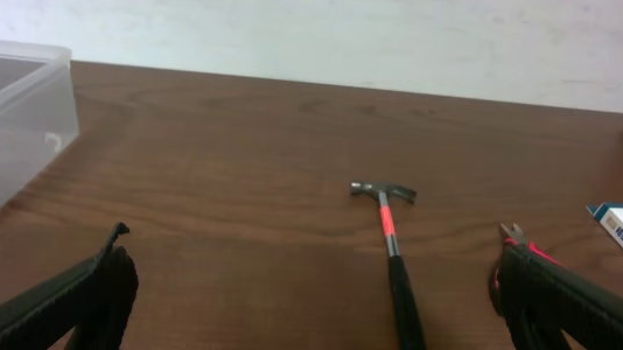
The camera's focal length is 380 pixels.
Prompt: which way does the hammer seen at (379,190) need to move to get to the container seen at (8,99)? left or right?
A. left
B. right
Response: A. left

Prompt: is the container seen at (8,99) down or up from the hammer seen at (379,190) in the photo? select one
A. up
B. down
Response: A. up

